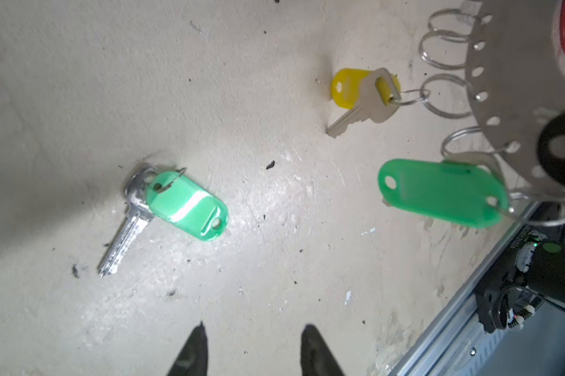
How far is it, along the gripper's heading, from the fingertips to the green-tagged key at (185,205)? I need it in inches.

2.5 inches

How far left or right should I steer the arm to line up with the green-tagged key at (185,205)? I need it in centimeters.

left 3.2 centimeters

